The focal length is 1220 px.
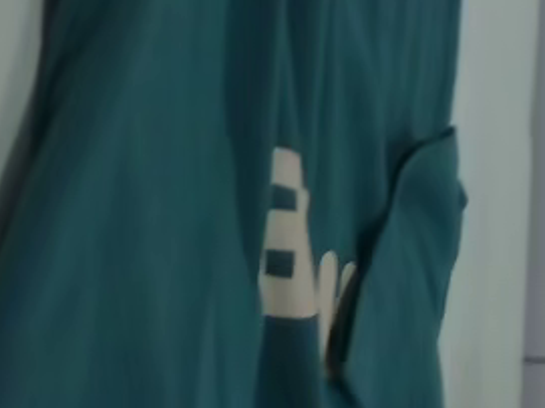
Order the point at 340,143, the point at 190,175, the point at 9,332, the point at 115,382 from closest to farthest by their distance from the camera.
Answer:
the point at 9,332, the point at 115,382, the point at 190,175, the point at 340,143

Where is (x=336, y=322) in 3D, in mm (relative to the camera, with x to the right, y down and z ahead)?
(25, 46, 476)

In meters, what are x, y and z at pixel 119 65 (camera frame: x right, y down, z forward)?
(-0.033, -0.030, 0.266)

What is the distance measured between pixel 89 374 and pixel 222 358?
8.0cm

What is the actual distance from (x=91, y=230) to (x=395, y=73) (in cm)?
33.3

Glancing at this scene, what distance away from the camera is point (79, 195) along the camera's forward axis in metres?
0.255

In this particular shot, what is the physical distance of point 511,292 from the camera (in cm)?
96.5

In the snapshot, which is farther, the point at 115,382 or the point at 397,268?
the point at 397,268

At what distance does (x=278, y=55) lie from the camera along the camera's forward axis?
0.381 m

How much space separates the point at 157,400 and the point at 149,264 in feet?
0.109

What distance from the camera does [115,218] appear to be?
27.4 centimetres

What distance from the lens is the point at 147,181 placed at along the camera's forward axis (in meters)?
0.294

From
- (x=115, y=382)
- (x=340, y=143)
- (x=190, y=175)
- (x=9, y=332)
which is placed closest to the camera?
(x=9, y=332)

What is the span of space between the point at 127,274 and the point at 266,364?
11.3cm

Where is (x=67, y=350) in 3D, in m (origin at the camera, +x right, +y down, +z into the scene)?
(-0.043, 0.031, 0.255)

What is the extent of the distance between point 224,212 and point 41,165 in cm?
10.6

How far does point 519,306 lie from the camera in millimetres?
1014

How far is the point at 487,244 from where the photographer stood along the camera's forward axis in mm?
860

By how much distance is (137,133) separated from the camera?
0.283 metres

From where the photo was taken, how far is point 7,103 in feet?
0.840

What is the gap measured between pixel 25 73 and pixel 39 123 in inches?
0.44

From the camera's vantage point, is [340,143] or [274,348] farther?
[340,143]

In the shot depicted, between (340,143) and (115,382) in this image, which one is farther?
(340,143)
